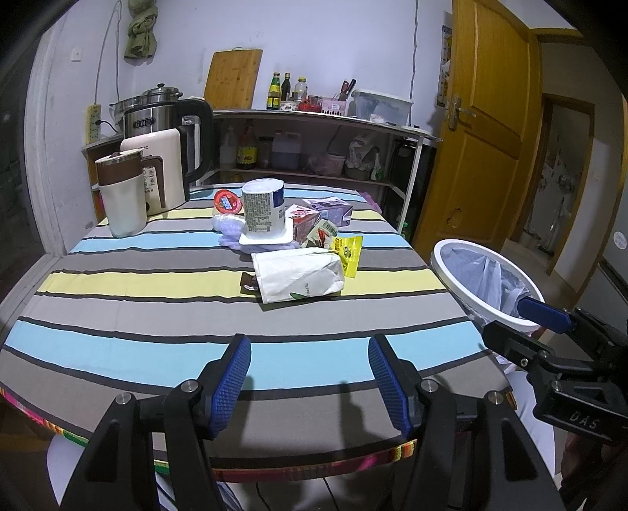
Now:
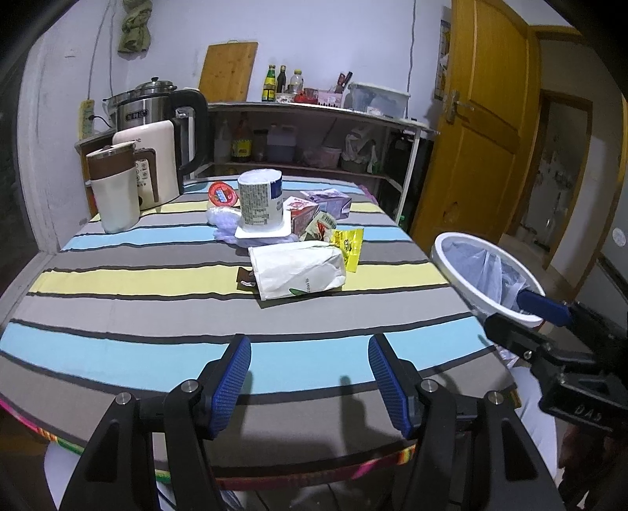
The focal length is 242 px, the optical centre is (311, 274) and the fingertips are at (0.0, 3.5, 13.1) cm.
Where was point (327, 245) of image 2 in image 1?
[327, 251]
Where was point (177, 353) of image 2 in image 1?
[179, 351]
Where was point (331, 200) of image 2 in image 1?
[333, 208]
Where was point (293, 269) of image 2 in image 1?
[294, 274]
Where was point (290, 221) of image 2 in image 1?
[292, 229]
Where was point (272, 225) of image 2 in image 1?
[275, 232]
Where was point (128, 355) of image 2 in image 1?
[133, 354]
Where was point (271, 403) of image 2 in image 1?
[272, 399]
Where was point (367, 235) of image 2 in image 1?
[366, 242]
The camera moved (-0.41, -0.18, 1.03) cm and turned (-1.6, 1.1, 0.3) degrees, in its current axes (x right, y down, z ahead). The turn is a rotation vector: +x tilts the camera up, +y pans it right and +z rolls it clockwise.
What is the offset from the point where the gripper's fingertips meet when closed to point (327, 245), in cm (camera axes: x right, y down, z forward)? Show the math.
Match in image 1: (327, 251)
Lens distortion: small
Without the rotation = (327, 251) rotated by (1.6, -1.1, -0.3) degrees = (322, 244)
Disparity in x = 322 - 327 = -5 px, too small to triangulate
Depth: about 22.4 cm
Right of the camera = (x - centre x) * depth / focal length = (327 - 311) * 22.4 / 242 = 1.5 cm
Down from the camera = (y - centre y) * depth / focal length = (245 - 274) * 22.4 / 242 = -2.7 cm
From the fingertips = (right, down, depth) - fingertips = (1.5, -2.7, 22.4) - (0.0, 3.5, 13.1) = (1.5, -6.2, 9.3) cm
Would the fingertips close on that exact spot? no
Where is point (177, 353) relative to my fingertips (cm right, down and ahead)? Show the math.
Match in image 1: (179, 351)
Lens distortion: too large to triangulate
Depth: about 15.7 cm
Right of the camera: about -10.3 cm
Down from the camera: about 6.0 cm
From the fingertips = (right, down, depth) - fingertips = (-10.3, 6.0, 15.7) - (0.0, 3.5, 13.1) = (-10.3, 2.5, 2.6) cm
Would the fingertips close on that exact spot? no
